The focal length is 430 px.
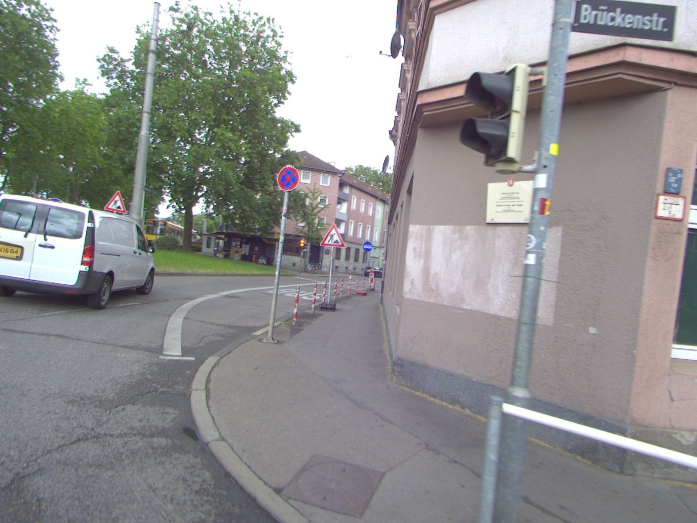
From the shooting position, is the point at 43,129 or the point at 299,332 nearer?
the point at 299,332

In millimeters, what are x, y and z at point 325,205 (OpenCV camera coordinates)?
(-2543, -5887, 47359)

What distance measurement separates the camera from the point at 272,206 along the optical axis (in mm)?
39389

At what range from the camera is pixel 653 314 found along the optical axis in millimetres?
3527

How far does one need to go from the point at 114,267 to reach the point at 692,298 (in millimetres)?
9303

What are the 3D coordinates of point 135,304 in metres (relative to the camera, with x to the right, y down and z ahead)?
(-4.80, 0.94, 9.74)

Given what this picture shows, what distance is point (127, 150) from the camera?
99.0 ft

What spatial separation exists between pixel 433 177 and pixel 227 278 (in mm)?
18163

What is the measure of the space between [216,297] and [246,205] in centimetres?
2415

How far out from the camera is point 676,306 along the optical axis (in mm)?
3536

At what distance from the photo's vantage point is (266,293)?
693 inches

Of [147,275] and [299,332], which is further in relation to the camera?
[147,275]

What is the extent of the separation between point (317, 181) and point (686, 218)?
5546 cm

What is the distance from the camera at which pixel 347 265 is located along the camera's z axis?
6362 centimetres

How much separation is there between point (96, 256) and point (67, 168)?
70253 mm

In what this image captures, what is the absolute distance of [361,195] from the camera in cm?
6545

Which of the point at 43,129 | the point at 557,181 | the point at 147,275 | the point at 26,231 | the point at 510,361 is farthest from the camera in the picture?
the point at 43,129

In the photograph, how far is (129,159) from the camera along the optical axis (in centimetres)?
2812

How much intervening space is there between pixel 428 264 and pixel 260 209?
3123cm

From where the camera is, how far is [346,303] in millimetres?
17030

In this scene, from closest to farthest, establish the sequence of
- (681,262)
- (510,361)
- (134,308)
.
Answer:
1. (681,262)
2. (510,361)
3. (134,308)

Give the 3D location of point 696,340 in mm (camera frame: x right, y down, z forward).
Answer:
(3120, 676, 3787)

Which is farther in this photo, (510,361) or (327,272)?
(327,272)
